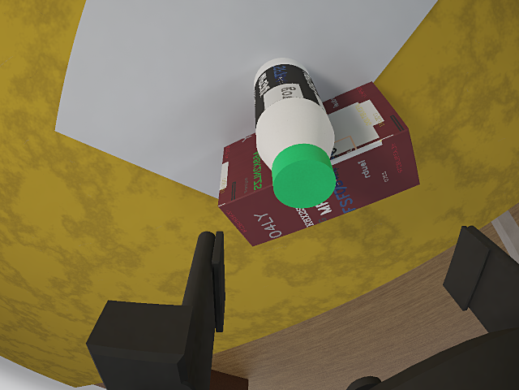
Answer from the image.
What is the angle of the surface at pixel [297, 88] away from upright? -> ~0 deg
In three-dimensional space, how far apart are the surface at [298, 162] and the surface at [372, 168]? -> ~3.3 inches
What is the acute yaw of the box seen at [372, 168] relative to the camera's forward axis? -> ~64 deg
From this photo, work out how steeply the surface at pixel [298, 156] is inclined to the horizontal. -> ~89 deg
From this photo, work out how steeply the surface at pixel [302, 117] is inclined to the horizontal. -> ~69 deg
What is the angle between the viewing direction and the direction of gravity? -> ~42 deg
